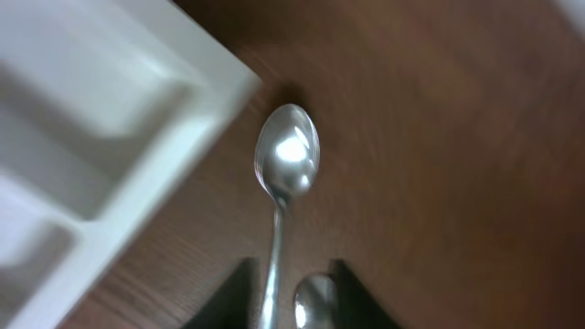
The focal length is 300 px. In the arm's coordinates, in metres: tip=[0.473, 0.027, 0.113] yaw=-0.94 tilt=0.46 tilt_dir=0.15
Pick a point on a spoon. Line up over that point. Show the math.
Spoon: at (287, 146)
Where the gripper would land: (253, 208)
Error right in the image: about 0.020 m
Error up in the image: about 0.043 m
Image right, in the arm's axes = (cos(yaw), sin(yaw)) = (cos(-0.94), sin(-0.94)) = (0.590, -0.808)
Image up, in the arm's axes = (-sin(yaw), cos(yaw)) = (0.808, 0.590)
Move = error right * image right + error up * image up = 0.020 * (0.590, -0.808) + 0.043 * (0.808, 0.590) = (0.047, 0.009) m
Target = tip + move = (0.473, 0.027) + (0.047, 0.009) = (0.520, 0.036) m
Distance to move = sqrt(0.047^2 + 0.009^2) = 0.048 m
Lined up to begin with (within 0.02 m)? 0.048 >= 0.02, so no
